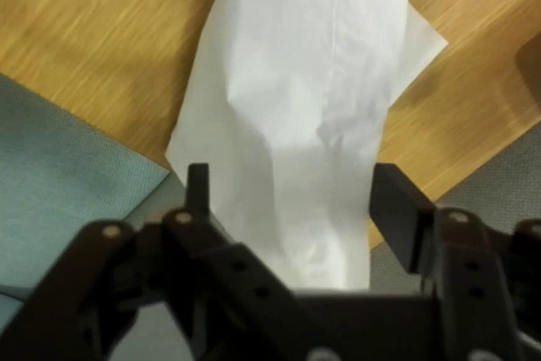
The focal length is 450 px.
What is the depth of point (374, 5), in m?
0.163
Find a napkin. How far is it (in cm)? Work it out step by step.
Location: (292, 89)
Opposite edges: (195, 57), (386, 110)
Size in the image = √((386 - 195)² + (110 - 57)²) = 198 px
True size ≈ 7.8 cm
Depth = focal length × true size / size in the image = 450 × 7.8 / 198 = 17.7 cm
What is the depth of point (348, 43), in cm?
16.5
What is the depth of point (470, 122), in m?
0.255
